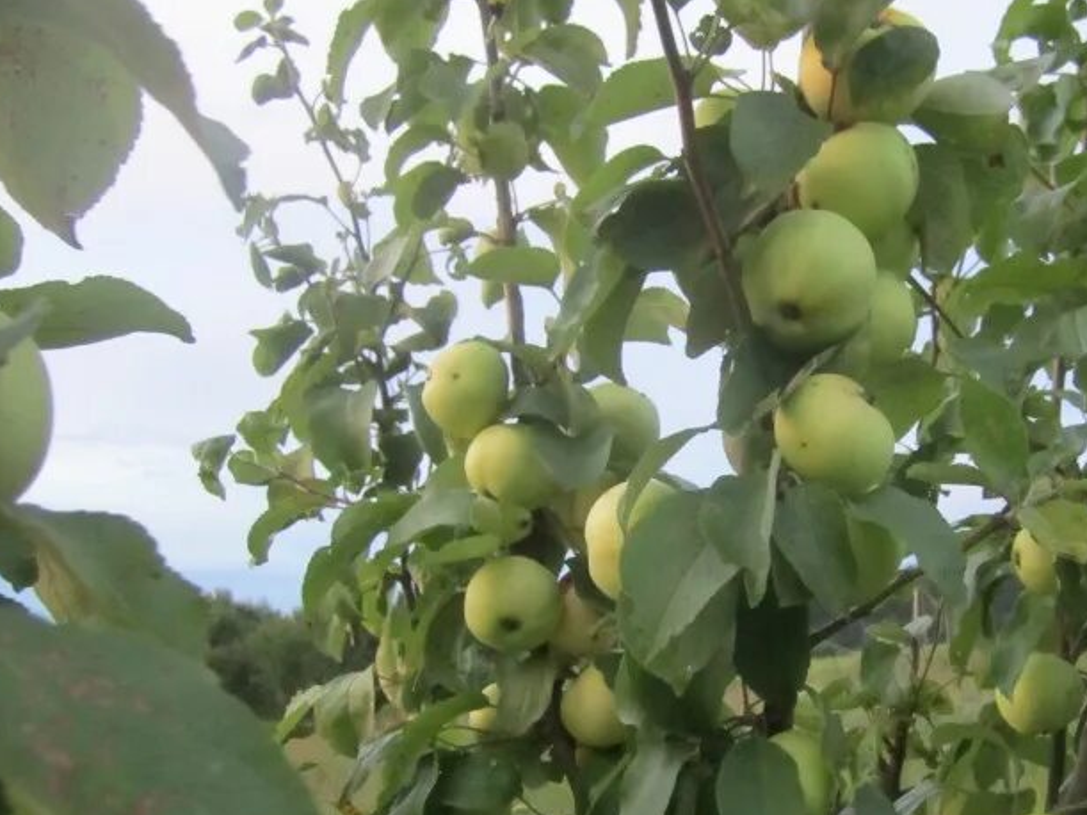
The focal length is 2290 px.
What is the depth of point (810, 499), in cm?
100.2
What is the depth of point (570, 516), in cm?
121.0
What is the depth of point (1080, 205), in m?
1.185
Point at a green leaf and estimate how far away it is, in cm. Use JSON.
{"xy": [111, 577], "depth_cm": 72.7}
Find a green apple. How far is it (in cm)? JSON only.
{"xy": [808, 280], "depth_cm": 98.0}
